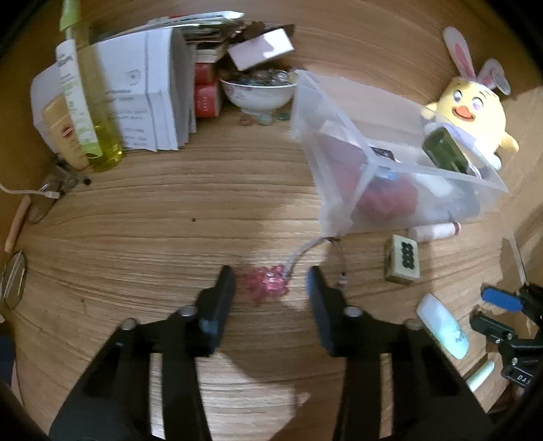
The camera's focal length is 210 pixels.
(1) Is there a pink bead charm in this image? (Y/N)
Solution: Y
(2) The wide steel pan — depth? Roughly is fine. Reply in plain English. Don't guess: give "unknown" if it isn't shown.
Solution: unknown
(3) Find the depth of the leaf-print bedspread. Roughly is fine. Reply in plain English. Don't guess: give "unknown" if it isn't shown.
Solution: unknown
